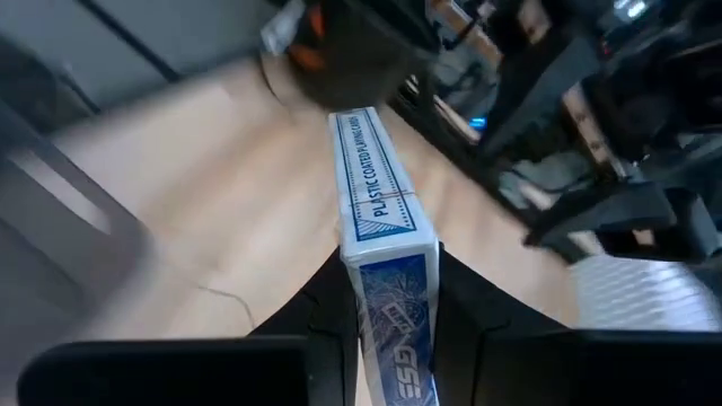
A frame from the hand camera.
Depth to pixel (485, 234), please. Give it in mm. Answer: Depth: 531 millimeters.
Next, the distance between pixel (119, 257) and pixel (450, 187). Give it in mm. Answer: Looks like 435 millimeters.
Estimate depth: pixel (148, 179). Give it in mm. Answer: Around 276 millimeters.
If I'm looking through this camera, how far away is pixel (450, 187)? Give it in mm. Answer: I'd say 552 millimeters.
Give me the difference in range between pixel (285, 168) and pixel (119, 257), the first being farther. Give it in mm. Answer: It's 136 millimeters farther away.
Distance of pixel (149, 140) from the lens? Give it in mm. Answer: It's 296 millimeters away.
